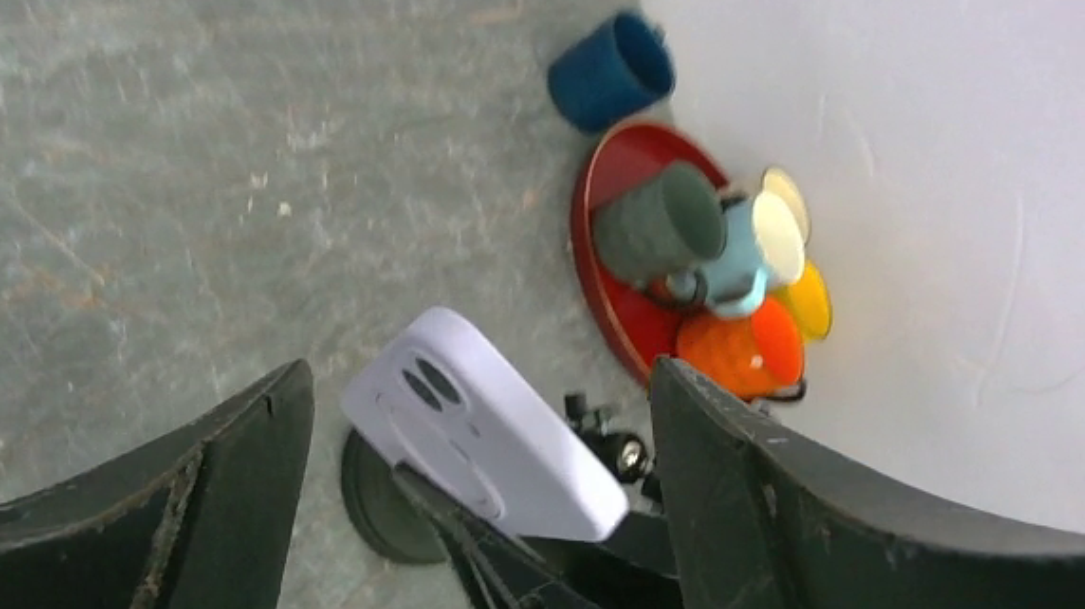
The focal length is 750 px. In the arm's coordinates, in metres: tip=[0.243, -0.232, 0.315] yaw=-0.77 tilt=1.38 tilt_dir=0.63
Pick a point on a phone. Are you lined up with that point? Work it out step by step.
Phone: at (437, 405)
Spot straight below the gripper: (87, 523)
Gap right in the image ≈ 0.029 m
Gap up in the image ≈ 0.012 m
Image right, in the arm's axes = (cos(yaw), sin(yaw)) = (cos(-0.77), sin(-0.77)) = (0.718, -0.696)
Image up, in the arm's axes = (-sin(yaw), cos(yaw)) = (0.696, 0.718)
Move = gap right * image right + gap up * image up = 0.029 * (0.718, -0.696) + 0.012 * (0.696, 0.718) = (0.029, -0.012) m
New position = tip + move = (0.243, -0.232) + (0.029, -0.012) = (0.272, -0.244) m
Distance to move = sqrt(0.029^2 + (-0.012)^2) = 0.031 m
Lined up (within 0.02 m)? 0.031 >= 0.02, so no
